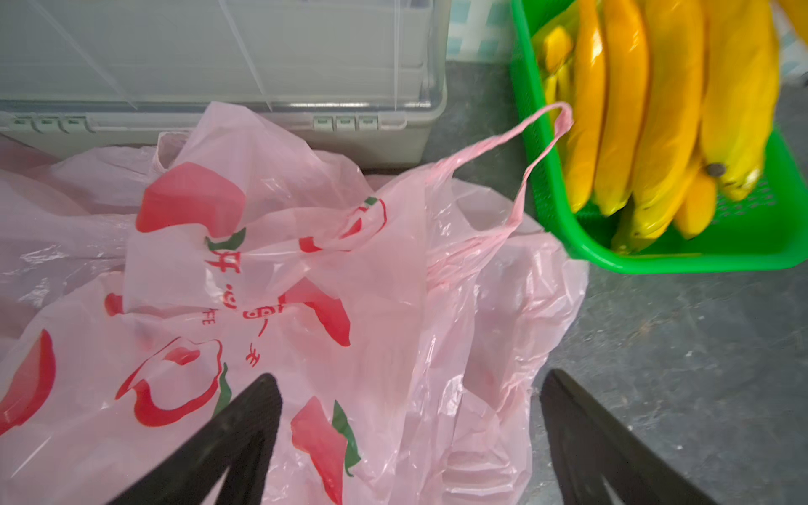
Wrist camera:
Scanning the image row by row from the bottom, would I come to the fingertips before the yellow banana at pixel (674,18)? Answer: yes
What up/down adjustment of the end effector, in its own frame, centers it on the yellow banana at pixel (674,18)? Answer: up by 14.0 centimeters
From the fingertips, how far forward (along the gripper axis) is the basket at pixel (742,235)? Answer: 21.9 centimeters
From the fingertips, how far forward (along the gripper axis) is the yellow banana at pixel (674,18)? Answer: 22.9 centimeters
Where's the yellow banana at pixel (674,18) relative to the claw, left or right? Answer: right
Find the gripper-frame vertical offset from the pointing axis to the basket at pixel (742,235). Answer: down by 4.5 centimeters
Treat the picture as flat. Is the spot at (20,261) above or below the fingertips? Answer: above
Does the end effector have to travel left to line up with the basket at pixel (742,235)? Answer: no
